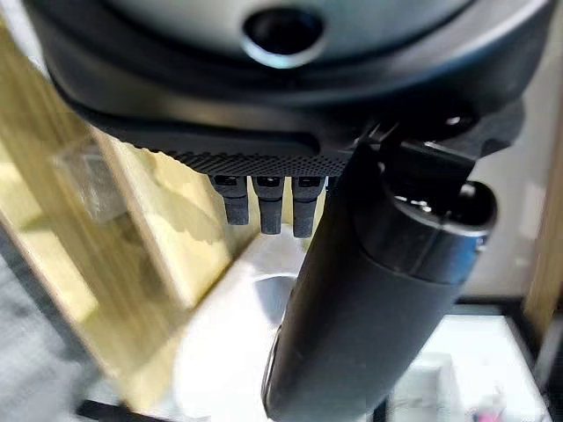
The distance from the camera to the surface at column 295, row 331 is seven centimetres.
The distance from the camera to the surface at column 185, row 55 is five centimetres.
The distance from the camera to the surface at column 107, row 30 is five centimetres.
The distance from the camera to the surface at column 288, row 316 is eight centimetres.
